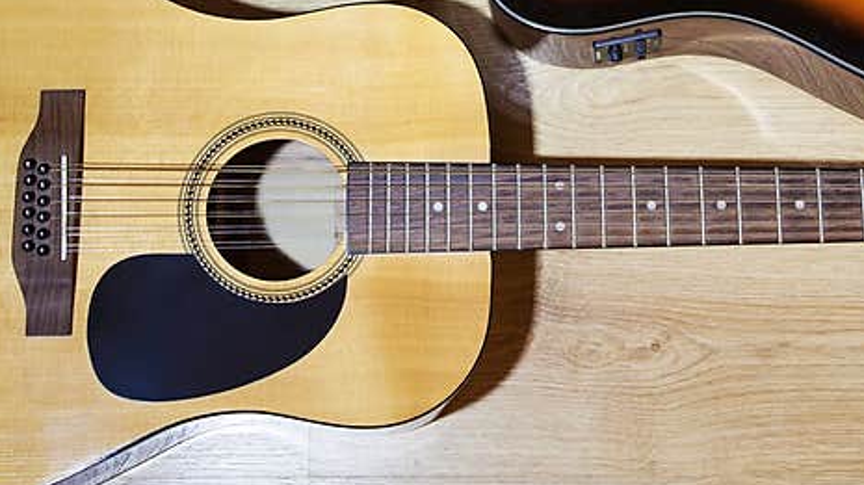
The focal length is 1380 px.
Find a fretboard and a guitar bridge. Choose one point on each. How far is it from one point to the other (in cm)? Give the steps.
Fretboard: at (664, 207), depth ≈ 97.7 cm
Guitar bridge: at (49, 214), depth ≈ 95.8 cm
Offset in the image plane ≈ 42.9 cm
Depth offset = 97.7 - 95.8 = 1.9 cm
Total distance = sqrt(offset in the image plane^2 + depth offset^2) = sqrt(42.9^2 + 1.9^2) = 42.9 cm
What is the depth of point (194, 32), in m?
0.991
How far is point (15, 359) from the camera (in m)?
0.943
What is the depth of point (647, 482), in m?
1.051
